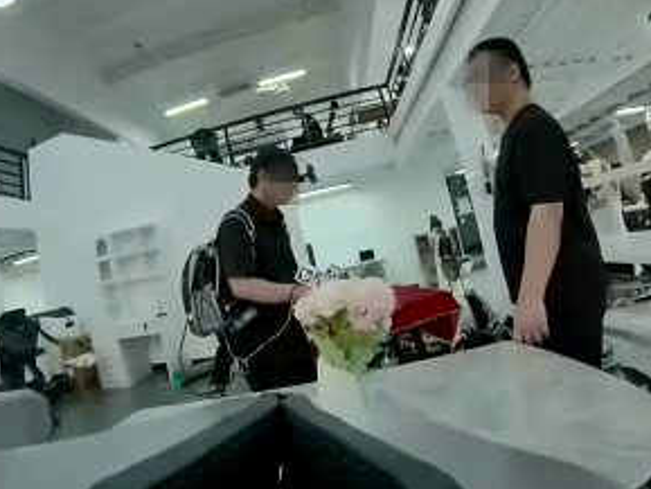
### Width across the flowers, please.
5.1 inches

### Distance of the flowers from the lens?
19.0 inches

